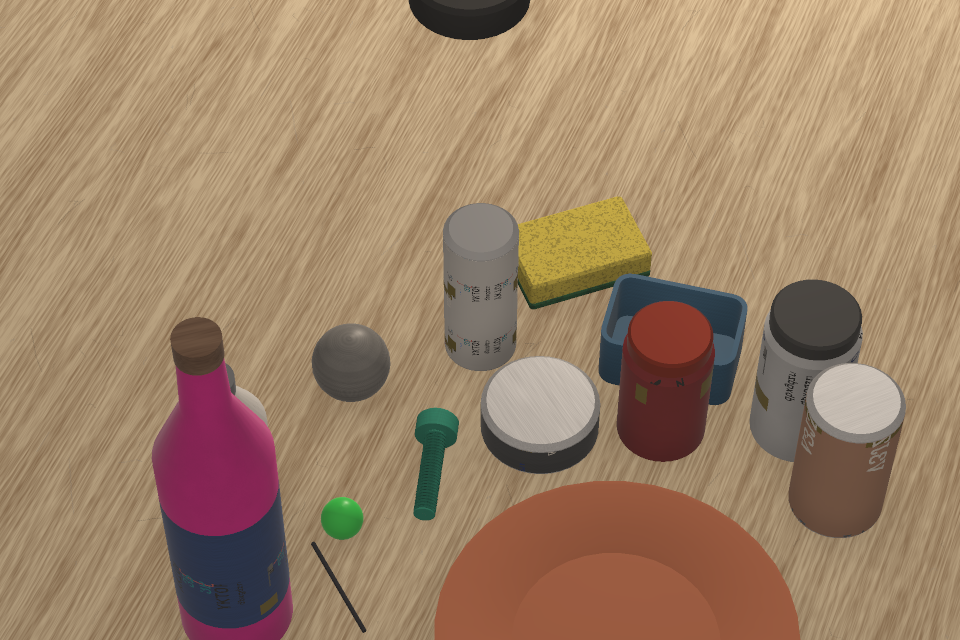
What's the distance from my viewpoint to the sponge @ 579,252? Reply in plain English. Close to 176 cm.
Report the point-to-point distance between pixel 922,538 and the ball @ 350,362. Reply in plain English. Estimated: 42 cm.
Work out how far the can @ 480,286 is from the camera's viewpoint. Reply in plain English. 164 cm or so.
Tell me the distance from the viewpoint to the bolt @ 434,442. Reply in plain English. The depth is 165 cm.
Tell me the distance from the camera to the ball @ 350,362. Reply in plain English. Depth: 166 cm.
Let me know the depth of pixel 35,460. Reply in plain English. I'd say 167 cm.
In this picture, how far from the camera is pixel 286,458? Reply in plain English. The camera is 167 cm from pixel 286,458.
